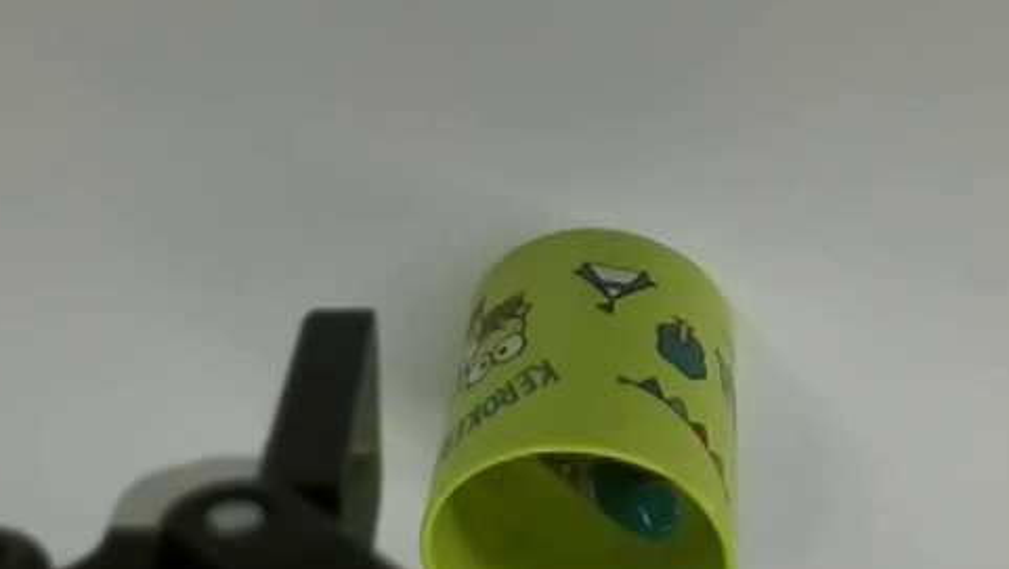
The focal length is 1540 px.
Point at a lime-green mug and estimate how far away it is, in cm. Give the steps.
Location: (582, 479)
Edges: (450, 407), (734, 473)
Apparent span = √((734 - 450)² + (473 - 407)²) = 292 px
Physical span ≈ 7.9 cm
Distance from the camera = focal length × physical span / apparent span = 1540 × 7.9 / 292 = 41.7 cm
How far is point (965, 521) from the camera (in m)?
0.52
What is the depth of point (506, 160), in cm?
45.3
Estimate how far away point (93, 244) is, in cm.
49.1
